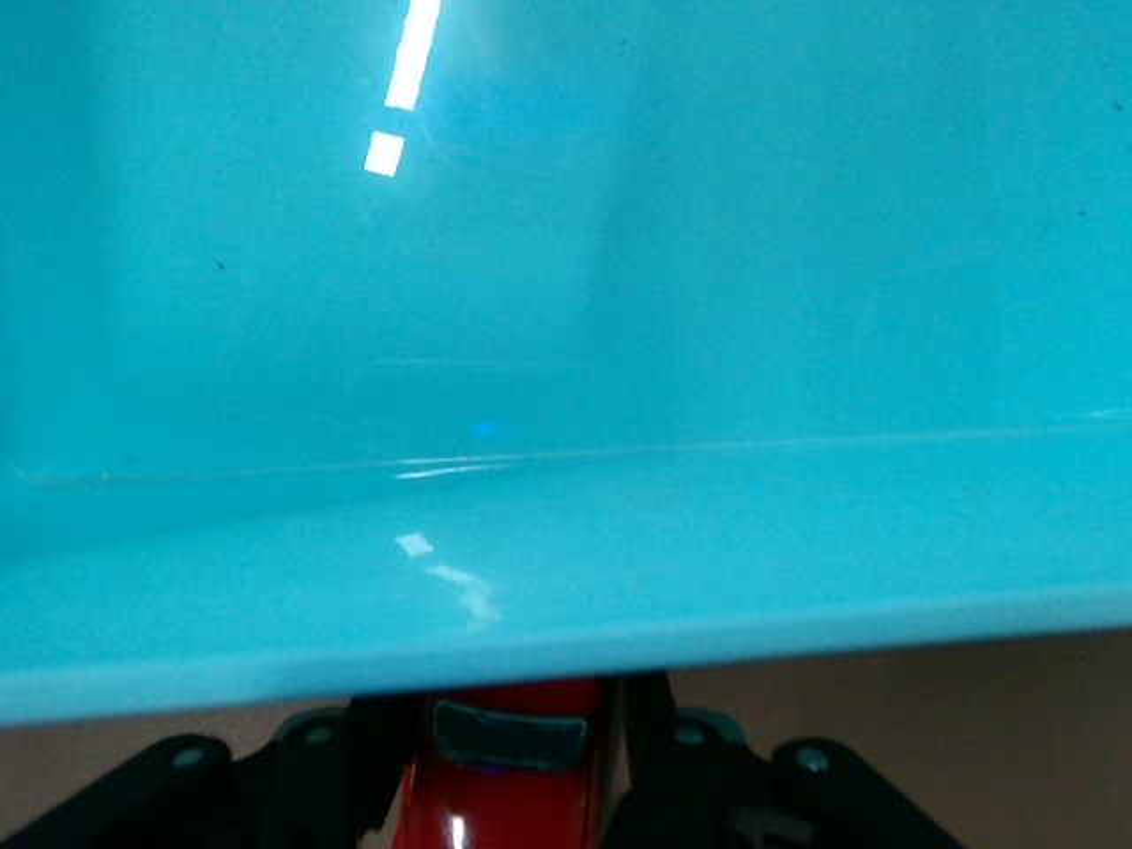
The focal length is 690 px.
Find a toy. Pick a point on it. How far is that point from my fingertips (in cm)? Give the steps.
Where the fingertips would meet: pixel (525, 676), depth ≈ 16.4 cm
Toy: pixel (513, 780), depth ≈ 12.6 cm
Forward = object depth − fingertip depth = 12.6 − 16.4 = -3.8 cm
Right of the fingertips ≈ 0.0 cm
Down from the fingertips ≈ 0.6 cm
Distance = √(forward² + right² + down²) = √((-3.8)² + 0.0² + 0.6²) = 3.8 cm
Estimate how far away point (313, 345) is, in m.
0.15
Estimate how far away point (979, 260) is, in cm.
16.8
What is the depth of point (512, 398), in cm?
15.9
